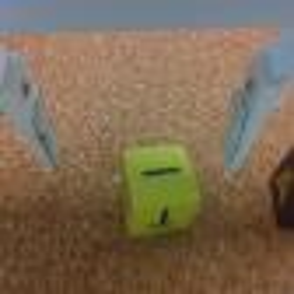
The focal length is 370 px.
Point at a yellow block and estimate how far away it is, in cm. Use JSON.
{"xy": [162, 190], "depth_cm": 18.0}
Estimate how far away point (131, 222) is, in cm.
18.8
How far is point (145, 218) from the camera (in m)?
0.19
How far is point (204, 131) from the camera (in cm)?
25.3
